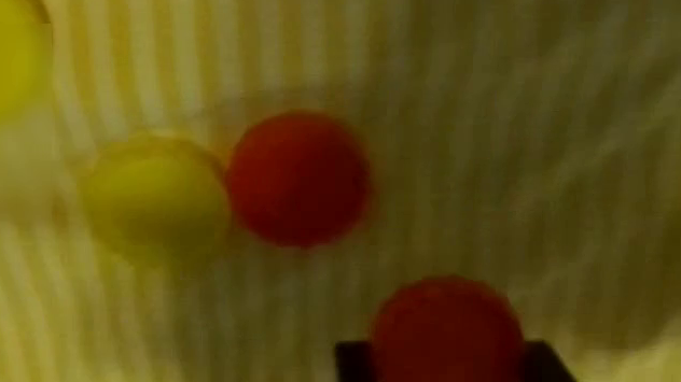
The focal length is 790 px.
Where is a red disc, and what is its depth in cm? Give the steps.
Position in the image: (446, 340)
Edge pixels: (371, 344), (523, 344)
Apparent span = 523 - 371 = 152 px
Physical span ~ 3.0 cm
Distance from the camera = focal length * physical span / apparent span = 790 * 3.0 / 152 = 15.6 cm
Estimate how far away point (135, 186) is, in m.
0.17
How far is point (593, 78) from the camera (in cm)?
15.6
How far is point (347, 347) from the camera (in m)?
0.16
